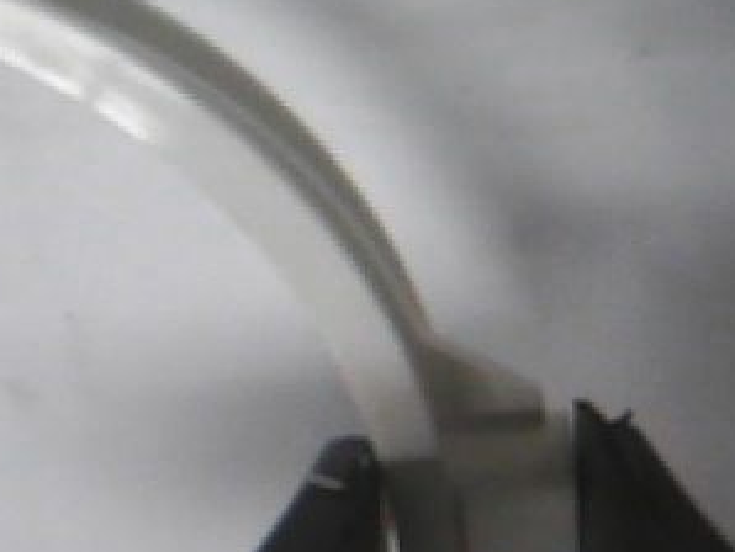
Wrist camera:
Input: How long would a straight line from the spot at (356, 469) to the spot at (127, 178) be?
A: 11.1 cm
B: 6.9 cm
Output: B
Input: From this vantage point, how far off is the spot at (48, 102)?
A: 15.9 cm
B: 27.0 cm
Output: A
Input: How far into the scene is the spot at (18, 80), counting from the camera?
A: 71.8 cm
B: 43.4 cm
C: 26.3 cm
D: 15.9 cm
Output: D
